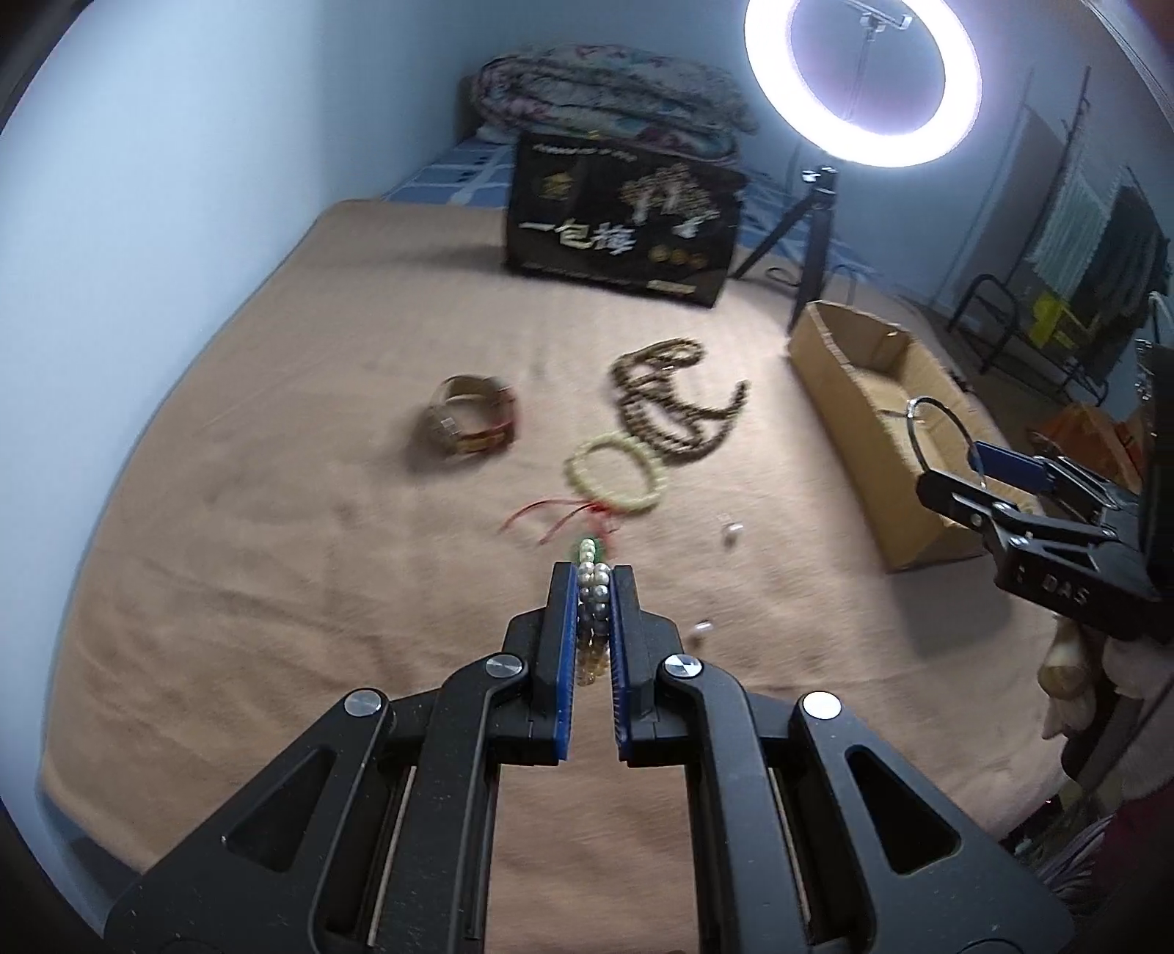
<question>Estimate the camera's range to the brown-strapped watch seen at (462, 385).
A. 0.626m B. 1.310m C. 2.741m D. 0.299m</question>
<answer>D.</answer>
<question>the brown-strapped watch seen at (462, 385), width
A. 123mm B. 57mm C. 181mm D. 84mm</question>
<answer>B.</answer>
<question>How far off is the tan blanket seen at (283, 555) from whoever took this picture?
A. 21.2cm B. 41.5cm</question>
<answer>A.</answer>
